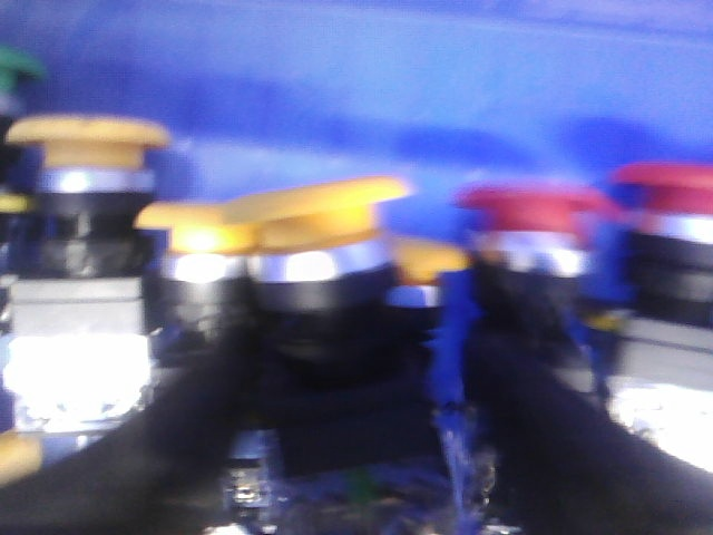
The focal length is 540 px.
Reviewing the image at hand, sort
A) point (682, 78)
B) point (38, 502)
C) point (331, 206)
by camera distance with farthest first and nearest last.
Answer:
point (682, 78) > point (331, 206) > point (38, 502)

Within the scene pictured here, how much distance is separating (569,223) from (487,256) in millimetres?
20

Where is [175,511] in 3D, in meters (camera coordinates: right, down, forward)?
(-0.027, 0.040, 0.082)

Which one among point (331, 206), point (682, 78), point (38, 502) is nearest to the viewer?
point (38, 502)

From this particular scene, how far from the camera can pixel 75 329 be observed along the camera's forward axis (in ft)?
0.439

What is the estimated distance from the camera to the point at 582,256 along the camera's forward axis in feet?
0.412

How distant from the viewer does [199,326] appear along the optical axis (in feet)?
0.421

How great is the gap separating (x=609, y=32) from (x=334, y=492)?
141 mm

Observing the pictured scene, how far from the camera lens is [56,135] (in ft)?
0.417

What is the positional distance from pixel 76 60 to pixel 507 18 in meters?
0.125

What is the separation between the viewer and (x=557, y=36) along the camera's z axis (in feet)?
0.517

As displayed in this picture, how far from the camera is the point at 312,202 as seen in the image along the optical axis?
9.5 cm

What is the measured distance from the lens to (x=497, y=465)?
101 mm

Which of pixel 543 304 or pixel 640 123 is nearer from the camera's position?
pixel 543 304

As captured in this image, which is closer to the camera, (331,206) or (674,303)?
(331,206)

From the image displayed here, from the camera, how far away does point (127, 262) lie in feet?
0.445

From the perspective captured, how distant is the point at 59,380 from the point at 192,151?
0.070 m

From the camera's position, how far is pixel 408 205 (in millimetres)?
159

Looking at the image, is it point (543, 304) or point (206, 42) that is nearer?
point (543, 304)

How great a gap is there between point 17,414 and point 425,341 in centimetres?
10.3

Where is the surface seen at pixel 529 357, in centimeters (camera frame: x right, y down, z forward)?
(3.2, 2.1, 10.2)

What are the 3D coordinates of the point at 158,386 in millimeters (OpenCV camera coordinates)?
(-48, 35, 133)

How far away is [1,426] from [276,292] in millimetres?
106
